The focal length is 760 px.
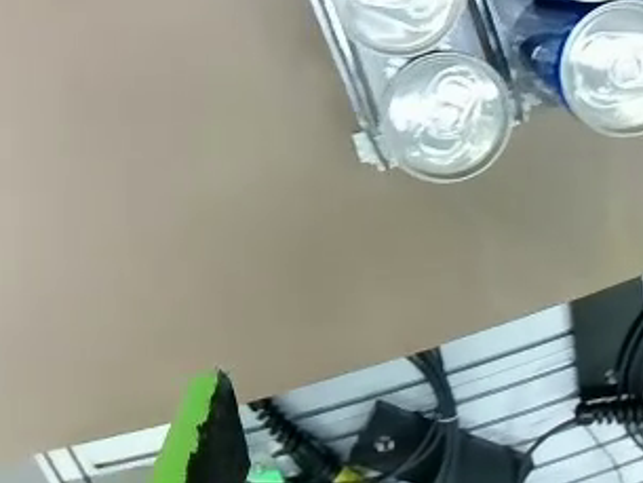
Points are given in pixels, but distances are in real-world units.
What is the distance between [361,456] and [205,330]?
24.0cm

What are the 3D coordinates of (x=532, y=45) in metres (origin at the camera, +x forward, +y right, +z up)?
(0.344, 0.100, 0.092)

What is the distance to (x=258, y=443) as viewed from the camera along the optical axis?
657 millimetres

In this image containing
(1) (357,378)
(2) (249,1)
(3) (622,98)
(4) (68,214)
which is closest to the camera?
(3) (622,98)

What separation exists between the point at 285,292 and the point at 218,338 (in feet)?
0.179

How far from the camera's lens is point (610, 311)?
588 mm

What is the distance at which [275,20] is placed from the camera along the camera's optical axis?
16.11 inches

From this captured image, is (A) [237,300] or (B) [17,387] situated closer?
(A) [237,300]

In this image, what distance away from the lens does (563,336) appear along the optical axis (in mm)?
607

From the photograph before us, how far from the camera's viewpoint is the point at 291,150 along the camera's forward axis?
0.432 meters

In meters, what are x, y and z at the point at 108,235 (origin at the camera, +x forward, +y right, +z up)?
(0.459, -0.131, 0.002)

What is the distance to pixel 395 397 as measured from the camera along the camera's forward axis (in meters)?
0.640

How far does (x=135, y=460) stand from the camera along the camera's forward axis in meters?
0.683

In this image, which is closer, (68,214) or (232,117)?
(232,117)

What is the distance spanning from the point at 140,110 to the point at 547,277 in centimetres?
25.9

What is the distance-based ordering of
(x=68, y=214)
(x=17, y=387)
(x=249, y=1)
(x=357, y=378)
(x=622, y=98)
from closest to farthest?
(x=622, y=98) < (x=249, y=1) < (x=68, y=214) < (x=17, y=387) < (x=357, y=378)

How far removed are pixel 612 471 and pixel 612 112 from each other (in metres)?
0.479

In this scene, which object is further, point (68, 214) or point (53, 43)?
point (68, 214)

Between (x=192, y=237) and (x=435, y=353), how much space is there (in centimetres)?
24.4

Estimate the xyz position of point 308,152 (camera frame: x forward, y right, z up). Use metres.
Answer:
(0.431, -0.007, 0.050)

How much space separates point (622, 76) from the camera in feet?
0.866

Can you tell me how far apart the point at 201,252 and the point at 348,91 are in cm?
13.1

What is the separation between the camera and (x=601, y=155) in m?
0.415
